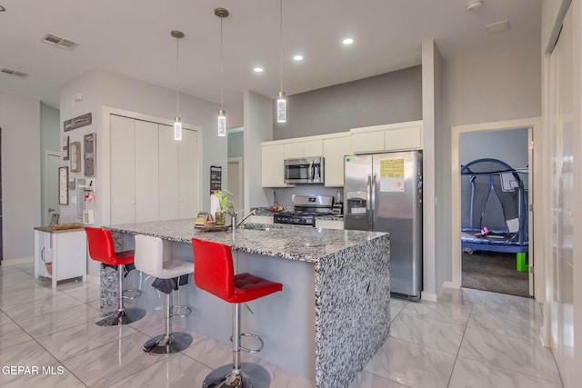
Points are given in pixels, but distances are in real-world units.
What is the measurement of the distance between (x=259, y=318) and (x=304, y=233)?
75cm

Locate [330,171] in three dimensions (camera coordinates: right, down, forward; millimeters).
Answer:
(595, -342, 4637)

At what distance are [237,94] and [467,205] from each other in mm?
5398

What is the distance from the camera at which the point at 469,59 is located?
386 cm

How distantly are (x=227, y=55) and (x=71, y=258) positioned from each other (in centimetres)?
351

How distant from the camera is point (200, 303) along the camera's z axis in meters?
2.72

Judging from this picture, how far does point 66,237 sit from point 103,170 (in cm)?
109

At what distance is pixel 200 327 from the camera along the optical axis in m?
2.72

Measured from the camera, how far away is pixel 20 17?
2.99 m

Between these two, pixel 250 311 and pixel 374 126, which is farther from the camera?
pixel 374 126

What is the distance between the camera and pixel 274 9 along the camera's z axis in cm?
288

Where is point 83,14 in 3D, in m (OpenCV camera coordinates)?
(-1.98, -1.72, 2.94)

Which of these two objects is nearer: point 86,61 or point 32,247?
point 86,61

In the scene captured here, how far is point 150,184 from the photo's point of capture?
4.76m

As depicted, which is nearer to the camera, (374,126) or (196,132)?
(374,126)

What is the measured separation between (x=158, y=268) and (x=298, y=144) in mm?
3202

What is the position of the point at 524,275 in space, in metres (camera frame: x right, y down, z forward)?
(3.50, 1.23, 4.63)

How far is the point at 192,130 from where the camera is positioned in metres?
5.40

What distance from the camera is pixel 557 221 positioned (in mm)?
2168

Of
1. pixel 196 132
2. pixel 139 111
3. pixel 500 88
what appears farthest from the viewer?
pixel 196 132

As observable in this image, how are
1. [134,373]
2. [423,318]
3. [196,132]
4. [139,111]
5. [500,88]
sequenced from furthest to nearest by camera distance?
[196,132], [139,111], [500,88], [423,318], [134,373]

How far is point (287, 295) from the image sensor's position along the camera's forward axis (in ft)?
6.93

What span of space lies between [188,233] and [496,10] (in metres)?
3.51
